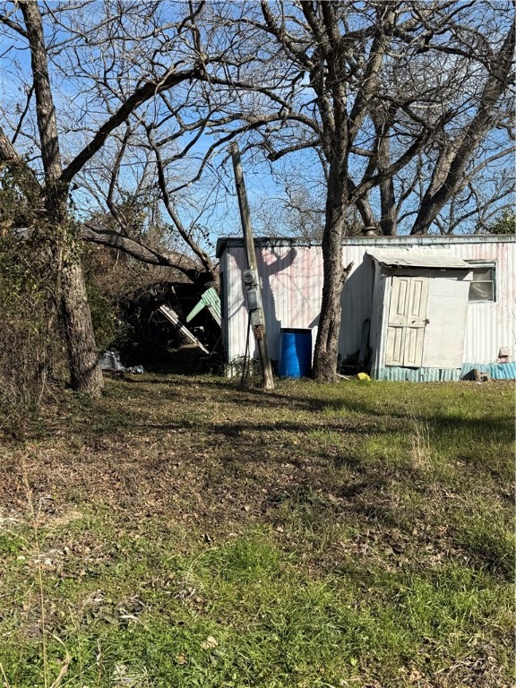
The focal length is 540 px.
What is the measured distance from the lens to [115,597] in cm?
301

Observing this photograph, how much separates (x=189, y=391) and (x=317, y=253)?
168 inches

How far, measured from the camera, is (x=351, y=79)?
702 cm

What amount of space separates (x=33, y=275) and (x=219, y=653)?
513cm

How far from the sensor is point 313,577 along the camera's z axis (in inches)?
129

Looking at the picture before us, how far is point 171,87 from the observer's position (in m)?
7.39

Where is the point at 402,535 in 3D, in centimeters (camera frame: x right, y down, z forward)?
(101, 133, 378)

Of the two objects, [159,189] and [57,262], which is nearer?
[57,262]

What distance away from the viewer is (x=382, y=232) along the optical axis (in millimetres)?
17719

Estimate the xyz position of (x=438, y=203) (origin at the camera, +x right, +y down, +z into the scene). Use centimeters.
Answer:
(492, -382, 1479)

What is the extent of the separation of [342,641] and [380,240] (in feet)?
32.3

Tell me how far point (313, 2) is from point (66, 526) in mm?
6983

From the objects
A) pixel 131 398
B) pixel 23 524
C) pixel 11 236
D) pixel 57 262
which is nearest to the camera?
pixel 23 524

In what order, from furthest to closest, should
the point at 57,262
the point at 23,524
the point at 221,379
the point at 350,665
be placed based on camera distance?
1. the point at 221,379
2. the point at 57,262
3. the point at 23,524
4. the point at 350,665

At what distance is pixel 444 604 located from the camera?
297 cm

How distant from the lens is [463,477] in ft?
15.5

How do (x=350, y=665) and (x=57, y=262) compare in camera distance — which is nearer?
(x=350, y=665)

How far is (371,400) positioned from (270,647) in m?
5.91

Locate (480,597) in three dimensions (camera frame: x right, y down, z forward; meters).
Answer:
(1.24, 1.41, 3.01)

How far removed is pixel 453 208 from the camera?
22297 mm

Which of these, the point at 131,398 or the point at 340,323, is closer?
the point at 131,398

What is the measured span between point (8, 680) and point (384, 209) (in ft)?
55.1

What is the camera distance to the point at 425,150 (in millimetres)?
9078
